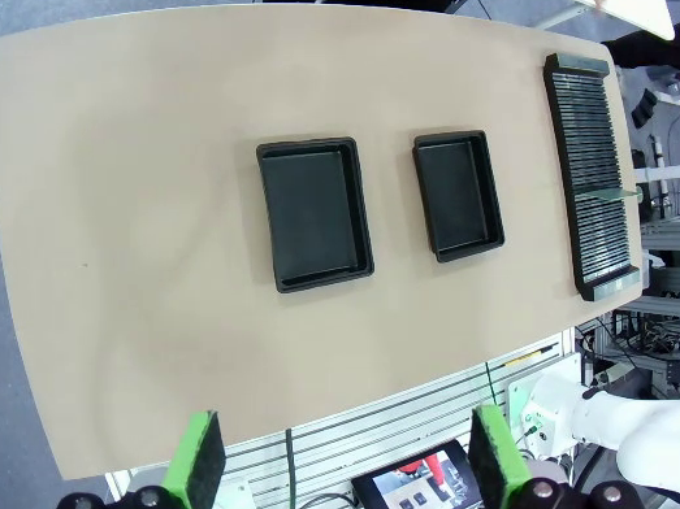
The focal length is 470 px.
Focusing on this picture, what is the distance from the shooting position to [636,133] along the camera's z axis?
7.812 feet

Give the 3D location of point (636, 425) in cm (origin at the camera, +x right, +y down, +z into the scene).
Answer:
(57.4, 32.5, 73.6)

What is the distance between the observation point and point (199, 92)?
1.862 feet

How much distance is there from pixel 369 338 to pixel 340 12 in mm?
488

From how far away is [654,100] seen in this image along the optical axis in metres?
2.358

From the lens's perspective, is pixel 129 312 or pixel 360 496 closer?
pixel 129 312

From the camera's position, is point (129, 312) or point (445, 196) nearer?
point (129, 312)

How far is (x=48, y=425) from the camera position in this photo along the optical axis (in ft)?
1.626

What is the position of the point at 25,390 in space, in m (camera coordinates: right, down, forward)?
(-0.976, 0.408, 1.176)

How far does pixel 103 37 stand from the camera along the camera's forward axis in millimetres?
512

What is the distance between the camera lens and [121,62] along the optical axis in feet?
1.722

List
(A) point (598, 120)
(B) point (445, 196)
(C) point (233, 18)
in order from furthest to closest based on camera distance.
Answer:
(A) point (598, 120) → (B) point (445, 196) → (C) point (233, 18)

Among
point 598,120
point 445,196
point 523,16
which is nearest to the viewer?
point 445,196

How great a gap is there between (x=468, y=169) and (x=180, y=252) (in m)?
0.462

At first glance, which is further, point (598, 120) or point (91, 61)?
point (598, 120)

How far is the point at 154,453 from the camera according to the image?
55.1cm

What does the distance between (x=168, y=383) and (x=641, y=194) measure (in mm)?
2498

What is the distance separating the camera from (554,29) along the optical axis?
84.36 inches

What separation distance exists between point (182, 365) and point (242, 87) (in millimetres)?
372

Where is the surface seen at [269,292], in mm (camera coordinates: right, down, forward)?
(-93, 50, 612)

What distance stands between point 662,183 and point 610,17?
3.616 feet

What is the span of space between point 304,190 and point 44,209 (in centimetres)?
34.2

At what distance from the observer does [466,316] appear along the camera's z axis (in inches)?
29.04
